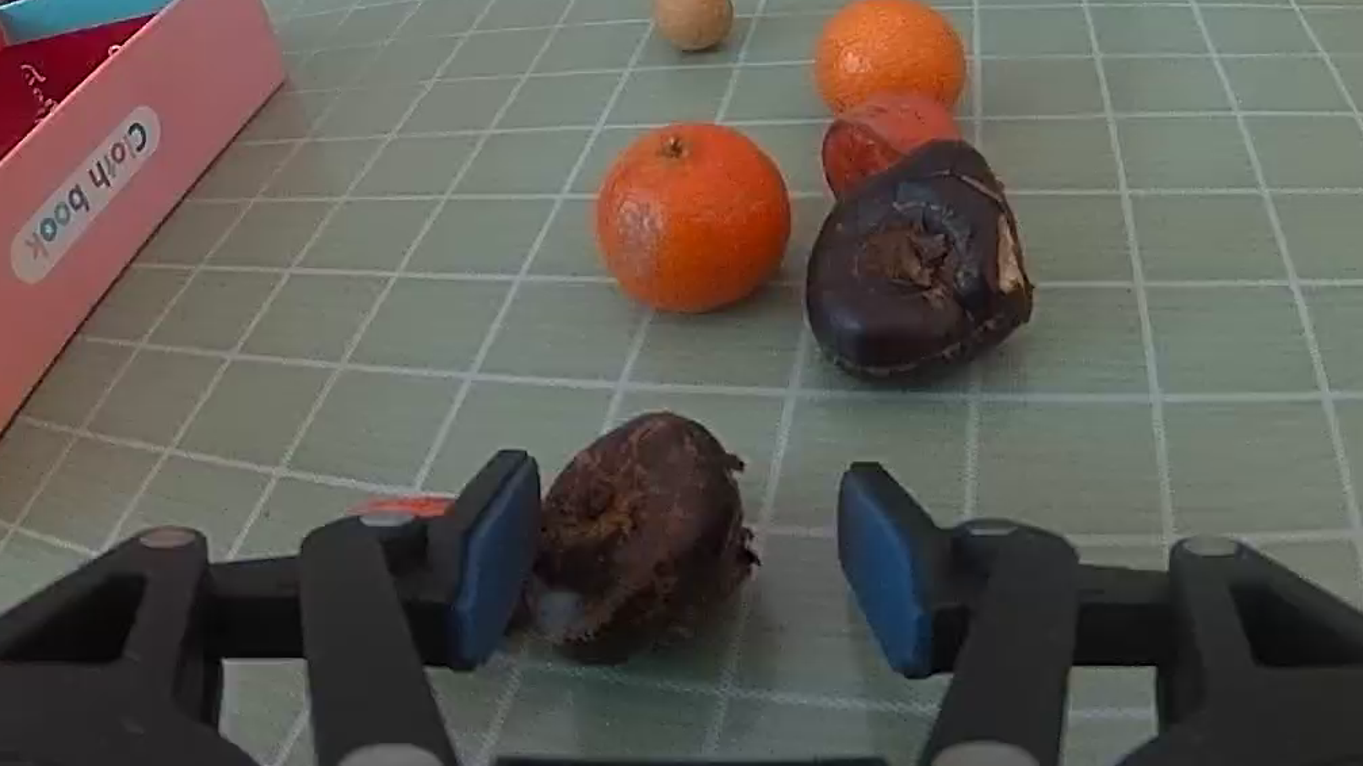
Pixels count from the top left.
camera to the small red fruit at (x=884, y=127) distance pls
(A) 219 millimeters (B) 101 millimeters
(A) 219 millimeters
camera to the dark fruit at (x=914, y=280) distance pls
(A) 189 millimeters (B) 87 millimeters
(A) 189 millimeters
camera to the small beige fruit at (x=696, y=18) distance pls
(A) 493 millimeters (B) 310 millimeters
(B) 310 millimeters
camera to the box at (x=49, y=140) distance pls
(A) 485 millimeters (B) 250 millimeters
(B) 250 millimeters
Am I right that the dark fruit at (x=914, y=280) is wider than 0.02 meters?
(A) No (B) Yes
(B) Yes
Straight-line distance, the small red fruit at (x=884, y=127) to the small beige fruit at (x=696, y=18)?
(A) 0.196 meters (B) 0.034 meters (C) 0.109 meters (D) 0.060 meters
(C) 0.109 meters
